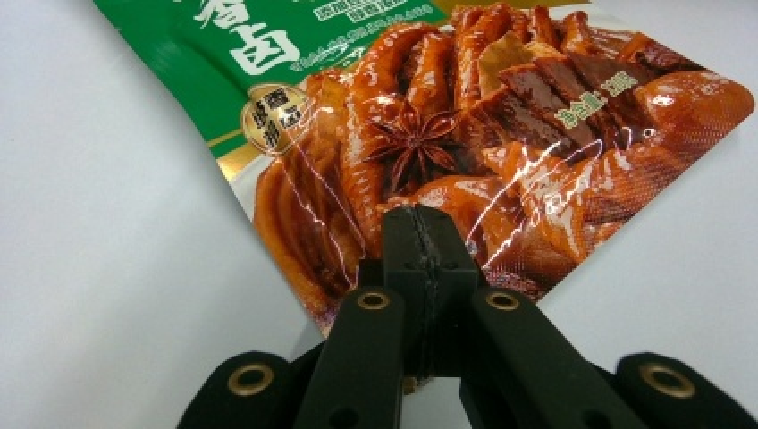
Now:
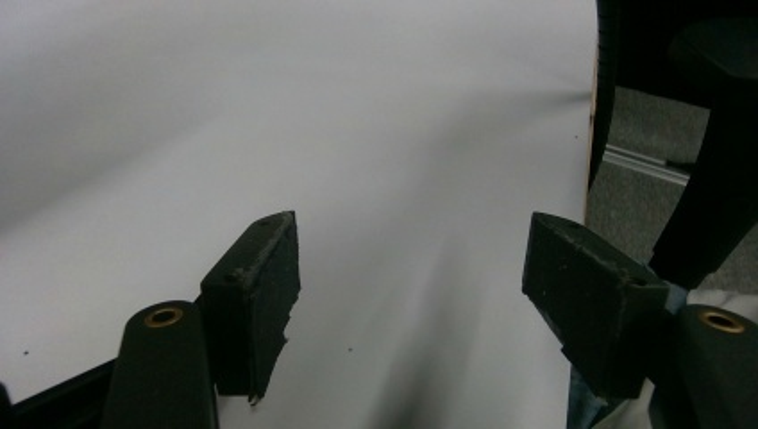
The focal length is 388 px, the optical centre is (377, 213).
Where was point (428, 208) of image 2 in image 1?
out of view
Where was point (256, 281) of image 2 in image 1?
on the gripper
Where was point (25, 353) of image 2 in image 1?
out of view
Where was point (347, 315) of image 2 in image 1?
out of view
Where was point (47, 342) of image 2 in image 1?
out of view
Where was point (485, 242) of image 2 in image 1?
out of view
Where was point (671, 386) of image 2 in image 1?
on the gripper
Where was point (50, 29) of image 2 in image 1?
out of view
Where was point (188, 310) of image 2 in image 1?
on the gripper
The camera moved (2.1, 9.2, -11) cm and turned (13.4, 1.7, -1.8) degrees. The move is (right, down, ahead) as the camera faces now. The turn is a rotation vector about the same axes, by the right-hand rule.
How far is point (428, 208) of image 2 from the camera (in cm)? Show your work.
Same point in image 1: out of view, so can't triangulate
Depth by eye ≈ 18.1 cm
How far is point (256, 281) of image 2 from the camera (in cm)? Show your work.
Same point in image 1: it moves with the camera, so can't triangulate
Depth by eye ≈ 7.1 cm
